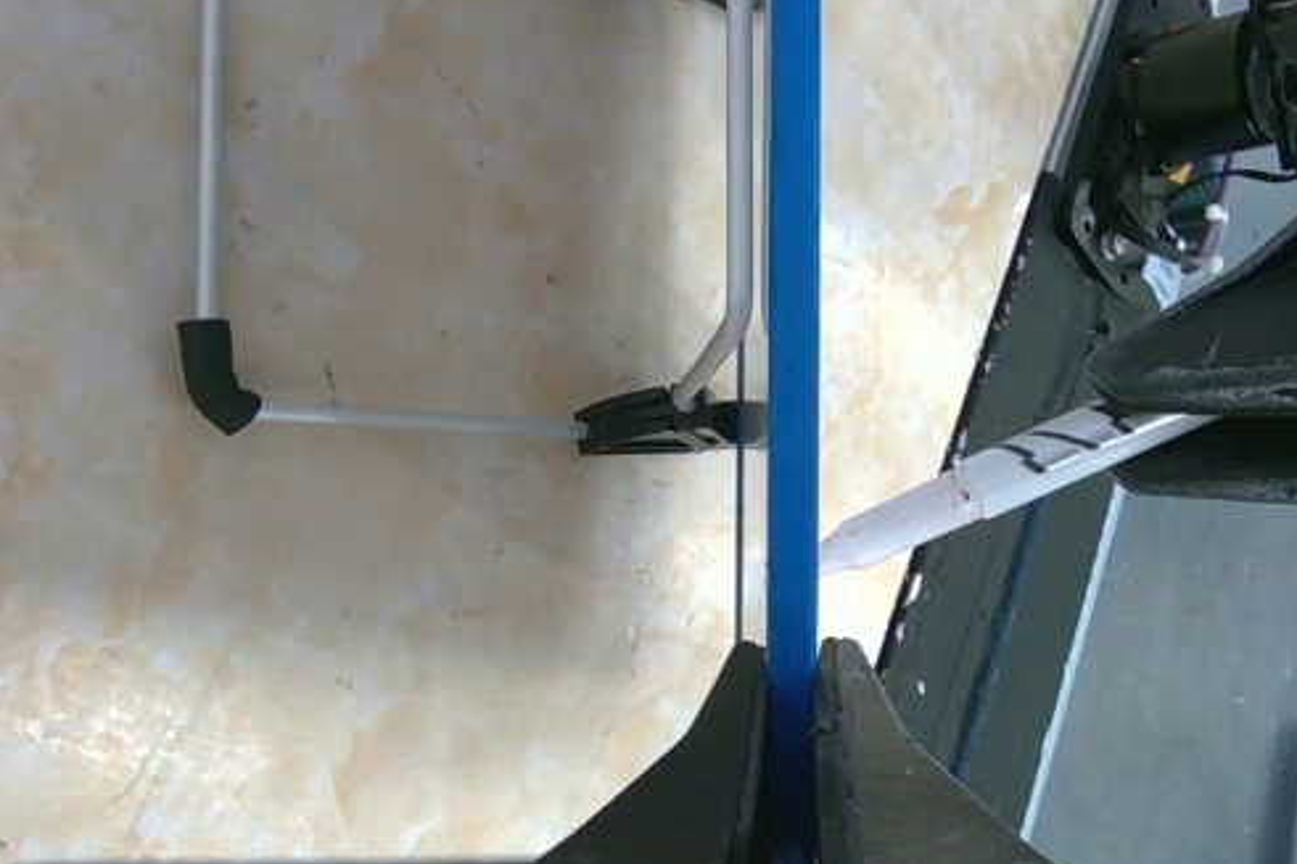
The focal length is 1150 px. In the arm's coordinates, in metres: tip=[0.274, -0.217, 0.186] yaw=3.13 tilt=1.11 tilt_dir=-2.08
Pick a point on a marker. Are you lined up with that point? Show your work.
Marker: at (1102, 434)
Going straight down, the gripper lands at: (291, 617)
Offset right in the image: about 0.048 m
Offset up in the image: about 0.034 m
Image right, in the arm's axes = (cos(yaw), sin(yaw)) = (cos(3.13), sin(3.13)) = (-1.000, 0.012)
Image up, in the arm's axes = (-sin(yaw), cos(yaw)) = (-0.012, -1.000)
Move = offset right * image right + offset up * image up = 0.048 * (-1.000, 0.012) + 0.034 * (-0.012, -1.000) = (-0.048, -0.033) m
New position = tip + move = (0.274, -0.217) + (-0.048, -0.033) = (0.226, -0.250) m
Distance to move = sqrt((-0.048)^2 + (-0.033)^2) = 0.058 m
Lined up (within 0.02 m)? 0.058 >= 0.02, so no
